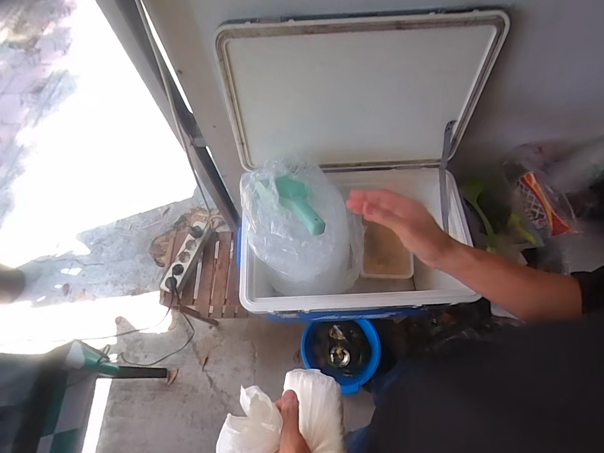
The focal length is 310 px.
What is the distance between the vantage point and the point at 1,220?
1.669 m

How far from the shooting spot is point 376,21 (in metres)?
0.486

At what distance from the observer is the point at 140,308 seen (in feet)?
4.707

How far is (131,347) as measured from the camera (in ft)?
4.418

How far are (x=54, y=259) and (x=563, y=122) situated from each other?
206.0cm

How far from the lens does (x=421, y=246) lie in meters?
0.410

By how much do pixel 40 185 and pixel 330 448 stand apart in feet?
6.673

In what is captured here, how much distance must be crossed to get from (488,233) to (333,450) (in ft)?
2.264

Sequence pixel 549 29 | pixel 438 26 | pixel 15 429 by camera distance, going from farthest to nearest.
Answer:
pixel 15 429 > pixel 549 29 > pixel 438 26

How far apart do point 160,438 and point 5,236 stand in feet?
4.467

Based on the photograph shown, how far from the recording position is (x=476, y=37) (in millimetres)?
524

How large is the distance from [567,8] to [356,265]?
0.596 m

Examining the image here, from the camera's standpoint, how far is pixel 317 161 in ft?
2.290

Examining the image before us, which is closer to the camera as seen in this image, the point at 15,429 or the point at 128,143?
the point at 15,429

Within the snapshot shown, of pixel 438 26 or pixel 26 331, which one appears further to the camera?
pixel 26 331

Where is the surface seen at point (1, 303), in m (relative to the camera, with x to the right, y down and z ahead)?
(-1.334, 0.343, 1.371)

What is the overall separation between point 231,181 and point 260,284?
1.120ft

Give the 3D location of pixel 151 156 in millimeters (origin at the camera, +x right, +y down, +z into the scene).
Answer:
(-787, -364, 1618)

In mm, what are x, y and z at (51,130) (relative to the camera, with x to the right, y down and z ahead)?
(-1543, -593, 1902)

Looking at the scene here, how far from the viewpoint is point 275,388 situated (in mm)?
1246

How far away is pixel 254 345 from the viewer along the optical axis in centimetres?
134.0

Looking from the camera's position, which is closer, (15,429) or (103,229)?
(15,429)

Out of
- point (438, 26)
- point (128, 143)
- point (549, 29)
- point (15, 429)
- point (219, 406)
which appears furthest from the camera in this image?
point (128, 143)
